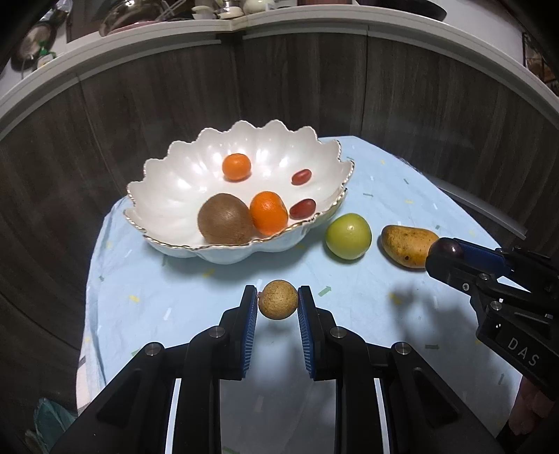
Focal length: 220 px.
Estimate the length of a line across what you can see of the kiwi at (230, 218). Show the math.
True span ≈ 5.3 cm
Edge pixels: (197, 218), (251, 218)
Apparent span = 251 − 197 = 54 px
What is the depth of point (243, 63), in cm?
46.4
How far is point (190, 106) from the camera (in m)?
0.442
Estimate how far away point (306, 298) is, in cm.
10.3
